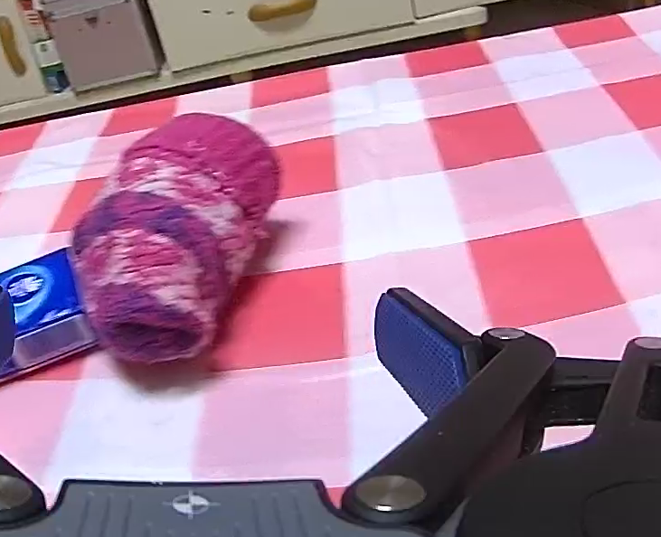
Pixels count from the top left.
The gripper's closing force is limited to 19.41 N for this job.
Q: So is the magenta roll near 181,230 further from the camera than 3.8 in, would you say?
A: Yes
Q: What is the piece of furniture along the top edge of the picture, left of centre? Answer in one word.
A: Drawers
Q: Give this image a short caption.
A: Gripper near a pink knitted bundle
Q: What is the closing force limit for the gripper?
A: 19.41 N
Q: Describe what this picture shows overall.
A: A robot gripper with dark arms and a blue textured pad reaches over a red and white checked cloth. A rolled-up knitted item in magenta, purple and white lies on the cloth beside a shiny blue package. Pale drawers with a tan handle are visible in the background.
